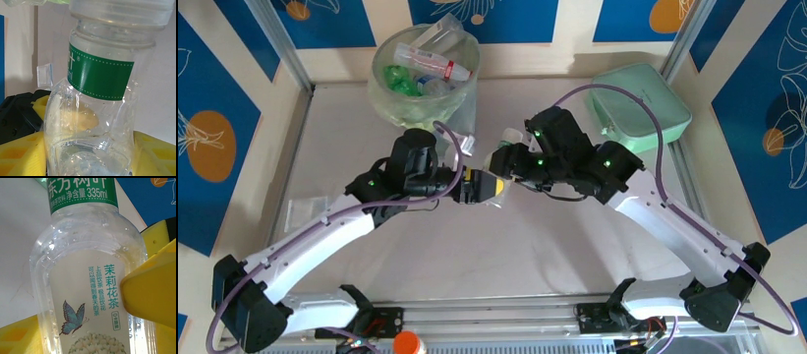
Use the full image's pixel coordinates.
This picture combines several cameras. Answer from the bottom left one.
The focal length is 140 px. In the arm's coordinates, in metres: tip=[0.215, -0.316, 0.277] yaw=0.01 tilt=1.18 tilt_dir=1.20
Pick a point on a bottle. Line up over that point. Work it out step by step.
Bottle: at (88, 288)
Spot straight below the gripper: (7, 345)
Gap right in the image ≈ -0.034 m, after correcting for the viewing angle (in raw pixels, the point is right of the landing spot)
Gap up in the image ≈ 0.001 m
Image right, in the arm's axes = (cos(yaw), sin(yaw)) = (cos(0.01), sin(0.01)) = (1.000, 0.010)
Image up, in the arm's axes = (-sin(yaw), cos(yaw)) = (-0.010, 1.000)
Move = gap right × image right + gap up × image up = -0.034 × (1.000, 0.010) + 0.001 × (-0.010, 1.000) = (-0.034, 0.001) m
Target = tip + move = (0.215, -0.316) + (-0.034, 0.001) = (0.181, -0.315) m
Length of the move = √((-0.034)² + 0.001²) = 0.034 m
Already lined up (within 0.02 m)? 0.034 ≥ 0.02, so no
